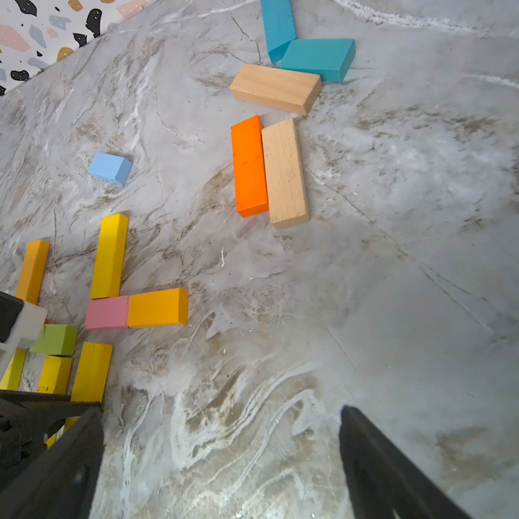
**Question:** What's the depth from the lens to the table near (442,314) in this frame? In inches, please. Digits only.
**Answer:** 7.1

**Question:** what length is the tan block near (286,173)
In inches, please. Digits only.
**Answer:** 3.6

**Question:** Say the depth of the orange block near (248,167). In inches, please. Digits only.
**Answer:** 10.4

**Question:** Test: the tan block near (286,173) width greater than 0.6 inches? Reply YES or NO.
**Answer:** YES

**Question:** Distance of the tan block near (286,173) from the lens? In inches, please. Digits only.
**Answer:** 9.5

